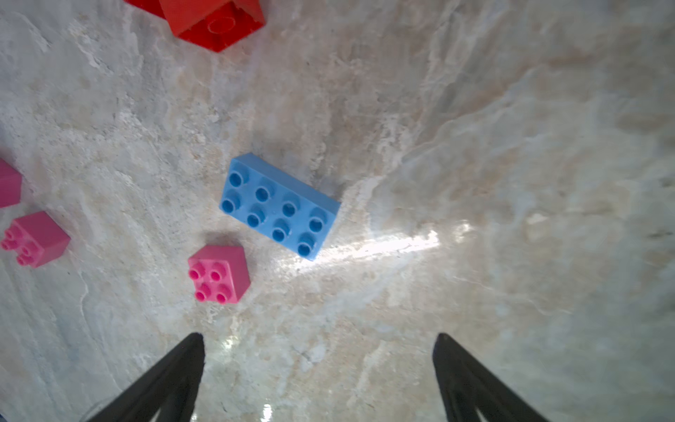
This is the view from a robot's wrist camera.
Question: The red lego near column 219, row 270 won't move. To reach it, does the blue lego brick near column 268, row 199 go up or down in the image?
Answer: down

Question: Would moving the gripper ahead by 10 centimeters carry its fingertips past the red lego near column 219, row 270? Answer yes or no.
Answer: yes

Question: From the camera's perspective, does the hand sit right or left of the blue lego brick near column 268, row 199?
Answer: right

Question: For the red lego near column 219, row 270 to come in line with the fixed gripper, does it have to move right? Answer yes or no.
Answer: yes

